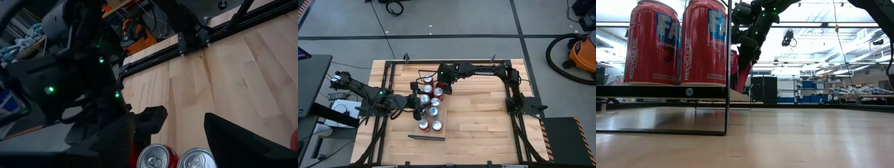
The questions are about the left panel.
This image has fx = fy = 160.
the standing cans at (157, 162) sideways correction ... 0.8 cm left.
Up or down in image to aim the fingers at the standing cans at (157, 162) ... Down.
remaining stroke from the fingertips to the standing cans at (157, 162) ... 8.8 cm.
